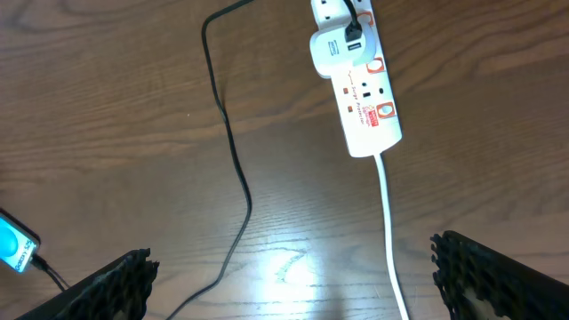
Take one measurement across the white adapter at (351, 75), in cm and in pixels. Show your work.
True size ≈ 6.6 cm
Endpoints: (331, 80), (386, 67)
Size in the image = √((386 - 331)² + (80 - 67)²) = 57 px
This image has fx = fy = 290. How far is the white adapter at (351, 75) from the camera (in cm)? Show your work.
Depth = focal length × true size / size in the image = 290 × 6.6 / 57 = 33.6 cm
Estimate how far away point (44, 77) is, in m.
0.435
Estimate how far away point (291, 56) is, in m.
0.373
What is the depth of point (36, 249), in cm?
46.7
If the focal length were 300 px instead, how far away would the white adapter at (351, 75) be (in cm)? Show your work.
Depth = focal length × true size / size in the image = 300 × 6.6 / 57 = 34.7 cm
